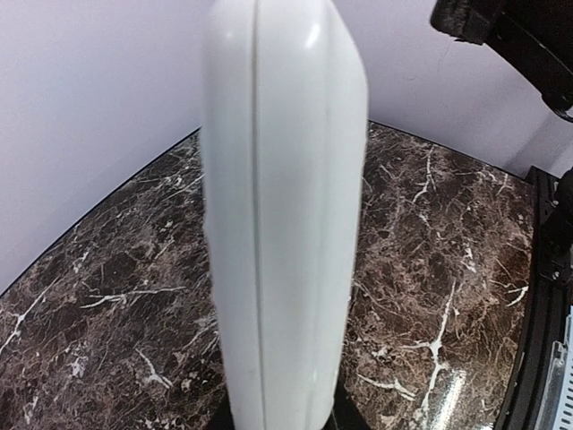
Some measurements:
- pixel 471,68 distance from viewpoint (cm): 49.1
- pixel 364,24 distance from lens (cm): 57.5
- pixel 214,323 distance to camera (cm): 35.4
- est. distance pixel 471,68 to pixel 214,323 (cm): 65.3
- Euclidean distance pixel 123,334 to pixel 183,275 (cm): 11.9
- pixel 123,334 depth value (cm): 34.5
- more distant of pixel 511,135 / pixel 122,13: pixel 511,135
